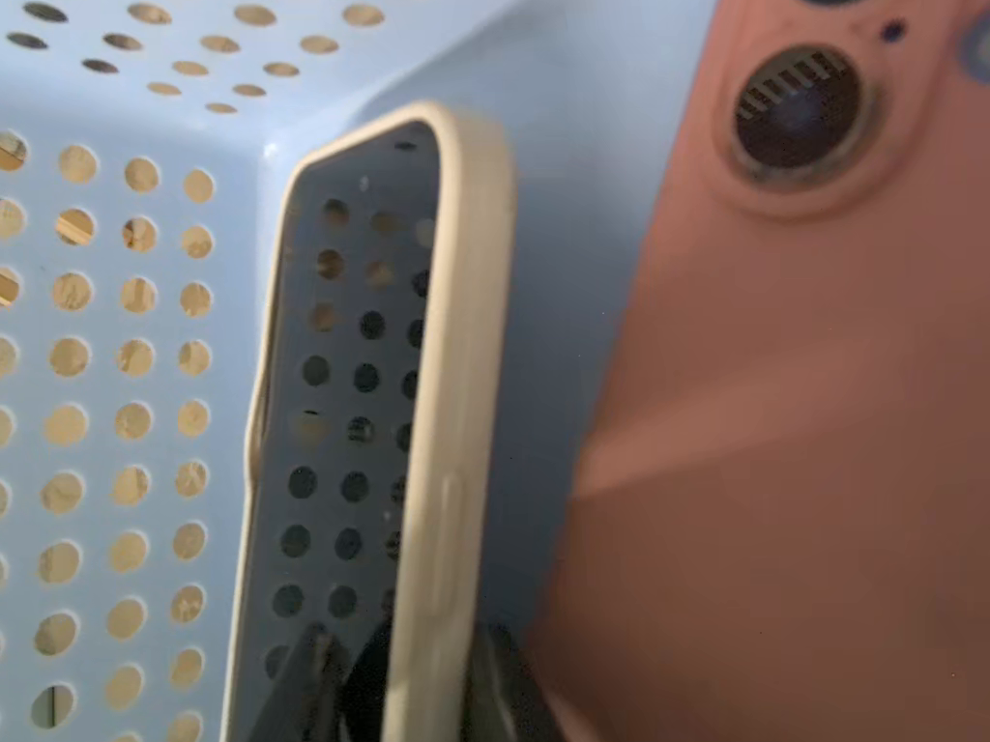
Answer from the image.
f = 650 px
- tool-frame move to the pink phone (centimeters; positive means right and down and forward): [+5.5, -3.0, -1.6]
